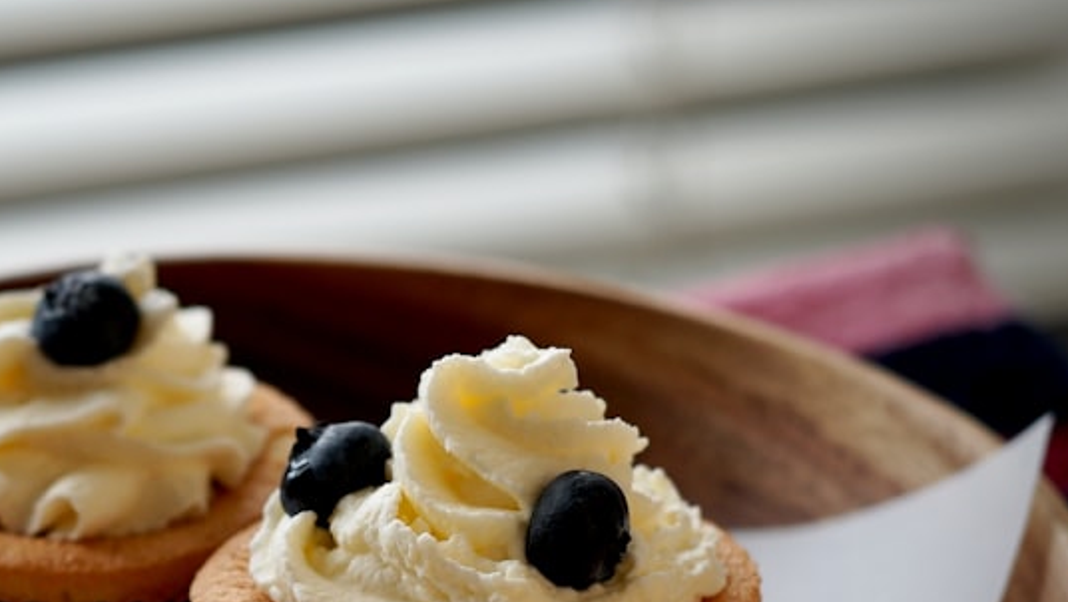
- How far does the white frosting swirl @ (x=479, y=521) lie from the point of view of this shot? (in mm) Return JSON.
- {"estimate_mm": 414}
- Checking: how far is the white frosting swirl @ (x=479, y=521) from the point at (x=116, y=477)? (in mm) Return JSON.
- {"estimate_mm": 70}
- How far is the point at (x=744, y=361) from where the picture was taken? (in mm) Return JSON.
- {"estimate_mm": 509}
